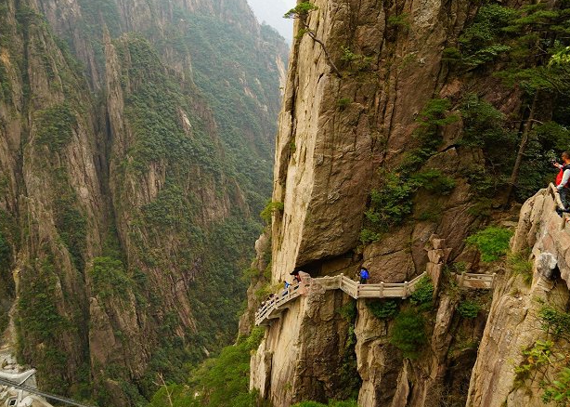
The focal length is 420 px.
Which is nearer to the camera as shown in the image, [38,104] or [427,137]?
[427,137]

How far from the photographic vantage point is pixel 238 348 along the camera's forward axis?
104 feet

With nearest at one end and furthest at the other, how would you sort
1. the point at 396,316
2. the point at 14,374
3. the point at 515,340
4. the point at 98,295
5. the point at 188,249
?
the point at 515,340
the point at 396,316
the point at 14,374
the point at 98,295
the point at 188,249

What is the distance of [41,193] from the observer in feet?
211

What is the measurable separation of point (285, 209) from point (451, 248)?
8.47 metres

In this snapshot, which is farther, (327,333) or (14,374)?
(14,374)

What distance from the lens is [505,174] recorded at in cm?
1559

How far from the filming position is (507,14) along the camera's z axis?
15301mm

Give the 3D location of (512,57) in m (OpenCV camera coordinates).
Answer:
(8.11, -5.21, 15.11)

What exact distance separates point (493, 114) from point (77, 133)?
70626 millimetres

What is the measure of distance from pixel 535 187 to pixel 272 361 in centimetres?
1265

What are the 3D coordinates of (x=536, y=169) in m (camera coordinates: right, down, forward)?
(8.79, -1.19, 14.92)

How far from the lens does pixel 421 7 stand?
1558 centimetres

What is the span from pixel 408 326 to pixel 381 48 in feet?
33.2

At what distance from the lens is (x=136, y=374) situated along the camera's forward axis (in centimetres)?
5836

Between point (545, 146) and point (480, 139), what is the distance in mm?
2325

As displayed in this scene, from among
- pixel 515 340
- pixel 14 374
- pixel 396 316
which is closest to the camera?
pixel 515 340

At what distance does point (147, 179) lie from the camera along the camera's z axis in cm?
7410

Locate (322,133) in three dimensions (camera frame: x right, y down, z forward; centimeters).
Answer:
(142, -265, 1603)

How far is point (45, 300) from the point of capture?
185 ft

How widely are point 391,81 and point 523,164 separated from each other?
5542 mm

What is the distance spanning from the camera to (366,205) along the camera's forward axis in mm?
16259
